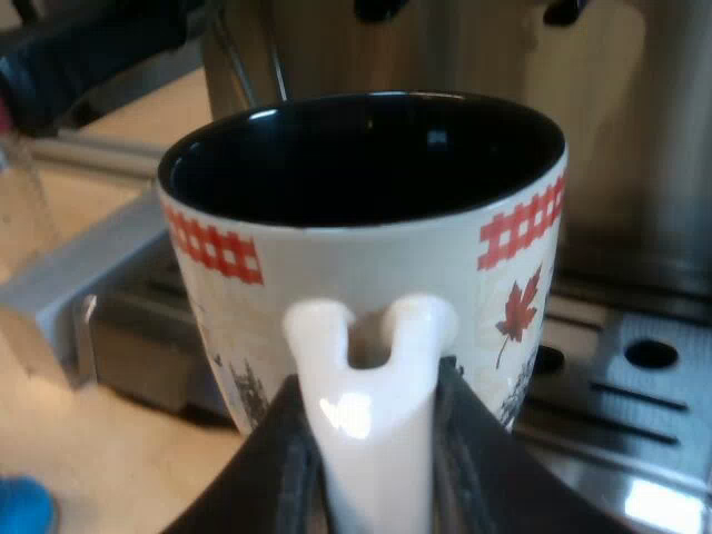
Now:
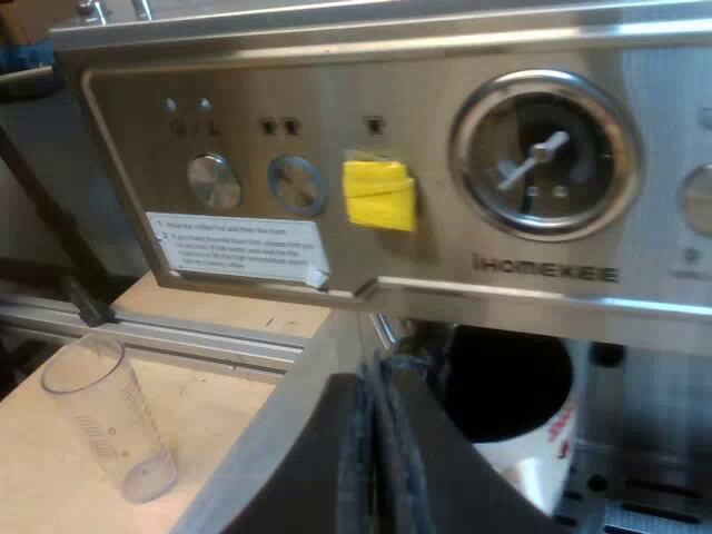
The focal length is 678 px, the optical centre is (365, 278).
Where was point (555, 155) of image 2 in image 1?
out of view
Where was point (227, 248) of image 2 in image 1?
out of view
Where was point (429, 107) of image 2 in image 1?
out of view
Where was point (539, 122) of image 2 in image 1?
out of view
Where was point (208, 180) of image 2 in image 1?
out of view
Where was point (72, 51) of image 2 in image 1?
out of view
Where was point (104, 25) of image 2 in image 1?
out of view
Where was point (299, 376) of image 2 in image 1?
hidden
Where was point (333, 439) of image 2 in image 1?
on the gripper
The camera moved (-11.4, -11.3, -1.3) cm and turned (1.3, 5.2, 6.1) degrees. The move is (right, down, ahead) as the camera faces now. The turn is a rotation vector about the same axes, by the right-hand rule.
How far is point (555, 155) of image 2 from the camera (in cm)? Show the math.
Match in image 1: out of view, so can't triangulate
Depth by eye ≈ 16.6 cm
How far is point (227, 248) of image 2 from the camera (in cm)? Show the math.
Match in image 1: out of view, so can't triangulate
Depth by eye ≈ 23.0 cm
